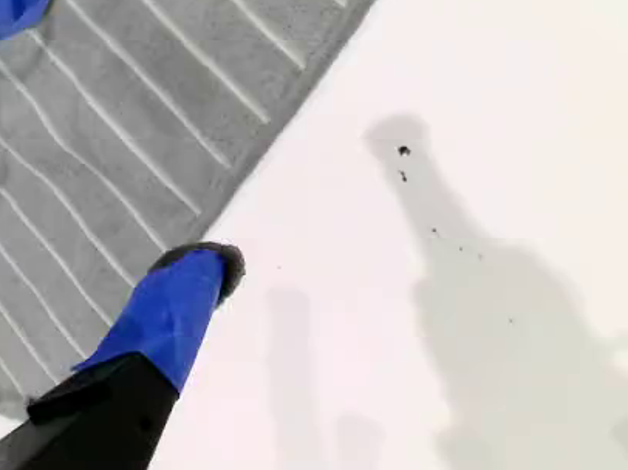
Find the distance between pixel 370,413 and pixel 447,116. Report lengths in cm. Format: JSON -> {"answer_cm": 10.7}
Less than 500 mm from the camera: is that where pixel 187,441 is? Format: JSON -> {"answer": true}
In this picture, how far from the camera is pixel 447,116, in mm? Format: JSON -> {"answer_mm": 220}
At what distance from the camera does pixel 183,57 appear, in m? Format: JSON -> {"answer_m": 0.258}
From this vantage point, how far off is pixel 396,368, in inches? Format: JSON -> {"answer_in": 9.6}
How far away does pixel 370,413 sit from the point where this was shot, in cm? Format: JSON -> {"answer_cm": 25.2}
